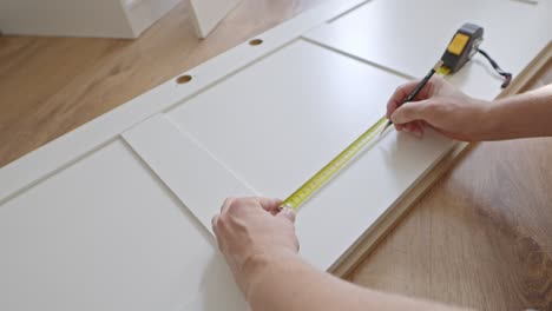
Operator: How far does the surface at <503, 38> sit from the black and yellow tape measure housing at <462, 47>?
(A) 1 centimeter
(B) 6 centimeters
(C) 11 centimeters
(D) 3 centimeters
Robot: (C) 11 centimeters
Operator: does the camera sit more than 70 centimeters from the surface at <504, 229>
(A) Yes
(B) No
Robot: (B) No
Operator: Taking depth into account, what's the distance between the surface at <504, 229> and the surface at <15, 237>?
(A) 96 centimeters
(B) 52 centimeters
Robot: (B) 52 centimeters
